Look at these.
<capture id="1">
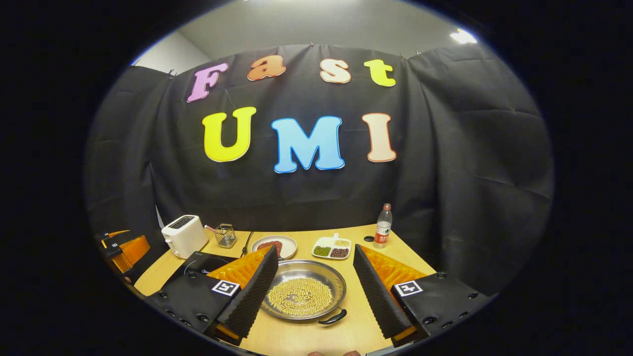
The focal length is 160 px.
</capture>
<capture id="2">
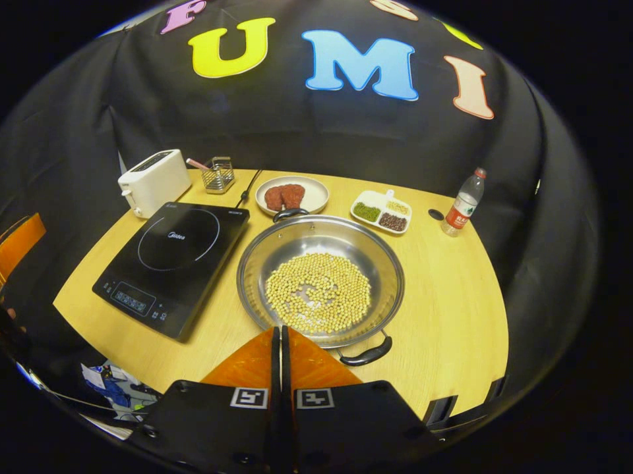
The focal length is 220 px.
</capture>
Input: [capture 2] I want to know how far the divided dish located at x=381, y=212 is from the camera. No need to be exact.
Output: Roughly 57 centimetres.
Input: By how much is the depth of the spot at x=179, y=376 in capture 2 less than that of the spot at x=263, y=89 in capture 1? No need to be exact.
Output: 46 centimetres.
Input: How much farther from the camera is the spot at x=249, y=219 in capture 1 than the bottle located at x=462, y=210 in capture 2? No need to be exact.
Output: 34 centimetres.
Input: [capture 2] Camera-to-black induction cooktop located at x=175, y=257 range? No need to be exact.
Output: Roughly 34 centimetres.
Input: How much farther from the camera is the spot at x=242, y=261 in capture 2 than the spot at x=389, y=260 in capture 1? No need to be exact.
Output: 23 centimetres.
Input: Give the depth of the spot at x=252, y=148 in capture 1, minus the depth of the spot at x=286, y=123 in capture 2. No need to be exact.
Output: 13 centimetres.
